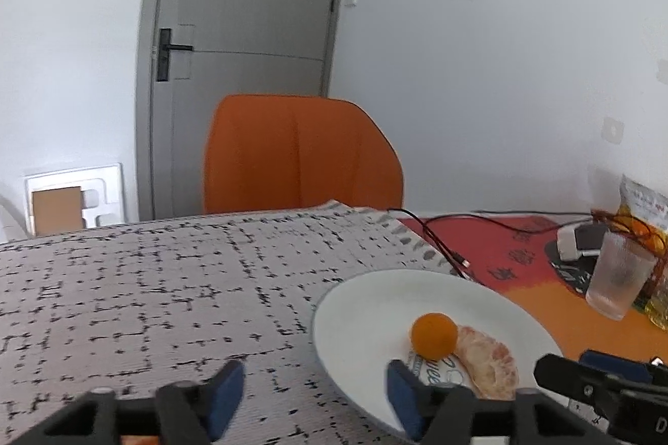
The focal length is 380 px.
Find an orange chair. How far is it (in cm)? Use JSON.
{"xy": [300, 158], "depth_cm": 80.1}
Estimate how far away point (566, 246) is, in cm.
52.8
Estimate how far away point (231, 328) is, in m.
0.301
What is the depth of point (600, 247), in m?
0.517
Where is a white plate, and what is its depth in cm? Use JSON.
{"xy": [361, 305], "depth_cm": 31.0}
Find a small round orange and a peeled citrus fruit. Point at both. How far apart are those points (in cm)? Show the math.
Small round orange: pixel (434, 334), depth ~ 27.5 cm
Peeled citrus fruit: pixel (491, 368), depth ~ 26.3 cm
Offset across the image ~ 5.3 cm
Depth offset = 27.5 - 26.3 = 1.2 cm
Straight-line distance = sqrt(offset across the image**2 + depth offset**2) = sqrt(5.3**2 + 1.2**2) = 5.4 cm
